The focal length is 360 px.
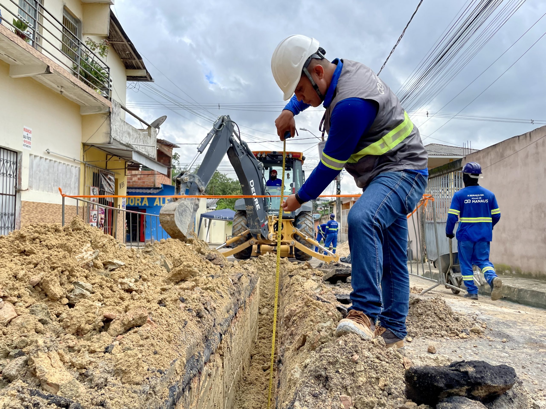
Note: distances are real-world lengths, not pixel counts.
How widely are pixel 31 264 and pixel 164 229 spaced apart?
2.48m

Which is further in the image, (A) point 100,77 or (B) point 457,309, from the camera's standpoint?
(A) point 100,77

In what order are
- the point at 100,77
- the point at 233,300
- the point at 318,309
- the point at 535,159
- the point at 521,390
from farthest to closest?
the point at 100,77
the point at 535,159
the point at 233,300
the point at 318,309
the point at 521,390

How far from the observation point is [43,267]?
2.54 meters

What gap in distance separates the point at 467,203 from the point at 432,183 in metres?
4.12

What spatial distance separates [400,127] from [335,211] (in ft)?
131

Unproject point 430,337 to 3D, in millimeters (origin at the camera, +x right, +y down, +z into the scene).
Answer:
(1264, 1074, 2924)

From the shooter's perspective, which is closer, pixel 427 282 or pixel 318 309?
pixel 318 309

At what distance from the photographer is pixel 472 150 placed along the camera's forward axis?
85.6 ft

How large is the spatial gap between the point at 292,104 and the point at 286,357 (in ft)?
5.74

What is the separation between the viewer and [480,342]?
282cm

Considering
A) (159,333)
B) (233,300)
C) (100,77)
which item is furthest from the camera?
(100,77)

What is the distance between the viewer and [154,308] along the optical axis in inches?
89.7

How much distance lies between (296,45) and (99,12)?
11.7m

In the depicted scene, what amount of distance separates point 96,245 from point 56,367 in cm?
190

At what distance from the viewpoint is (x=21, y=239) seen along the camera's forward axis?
9.93ft

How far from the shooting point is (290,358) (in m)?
2.26

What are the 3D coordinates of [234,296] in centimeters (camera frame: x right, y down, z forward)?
(-35, 84, 331)

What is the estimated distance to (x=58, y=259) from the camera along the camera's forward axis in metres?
2.68

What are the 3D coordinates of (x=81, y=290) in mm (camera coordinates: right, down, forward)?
(-1258, 566, 2391)

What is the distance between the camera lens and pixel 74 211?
33.4 ft

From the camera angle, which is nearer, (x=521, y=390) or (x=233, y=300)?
(x=521, y=390)

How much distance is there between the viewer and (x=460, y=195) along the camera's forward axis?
18.0 ft
